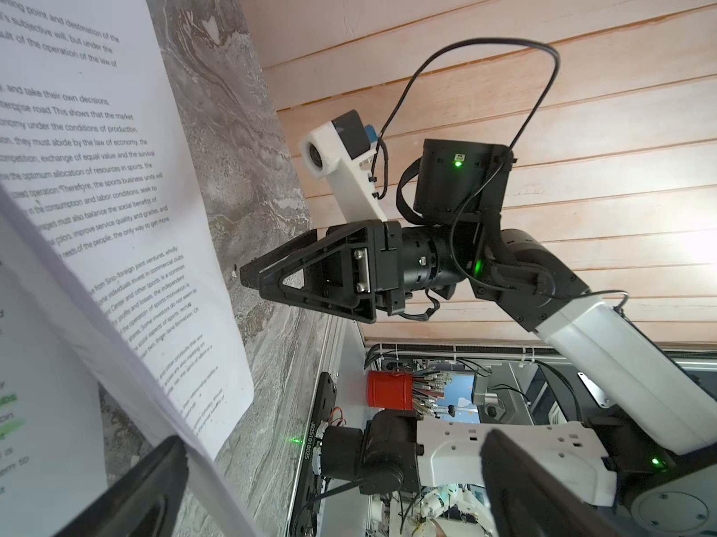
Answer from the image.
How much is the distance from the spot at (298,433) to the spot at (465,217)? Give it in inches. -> Close to 12.5 inches.
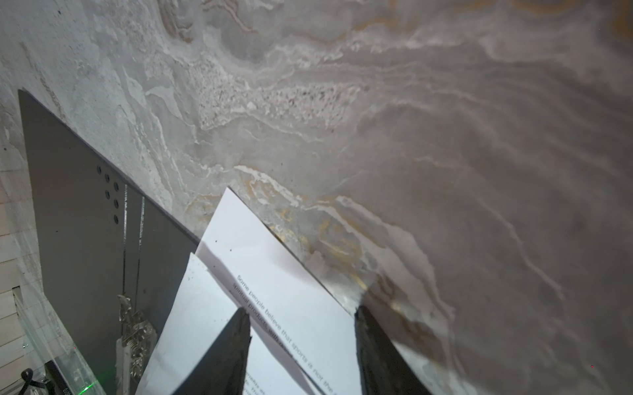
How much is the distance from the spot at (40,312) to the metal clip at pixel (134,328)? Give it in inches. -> Close to 16.0 inches.
